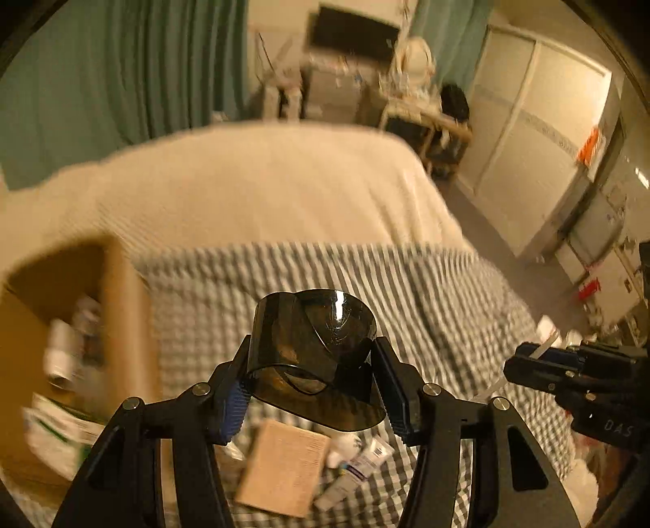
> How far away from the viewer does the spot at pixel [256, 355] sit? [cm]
Roughly 8.6 centimeters
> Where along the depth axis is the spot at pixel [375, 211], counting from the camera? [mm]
Roughly 471 millimeters
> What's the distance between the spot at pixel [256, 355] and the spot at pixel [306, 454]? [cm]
Roughly 20.2 centimeters
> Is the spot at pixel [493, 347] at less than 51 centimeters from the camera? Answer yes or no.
Yes
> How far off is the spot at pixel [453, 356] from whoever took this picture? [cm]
Roughly 32.9 centimeters
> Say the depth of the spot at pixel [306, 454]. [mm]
Roughly 212 millimeters
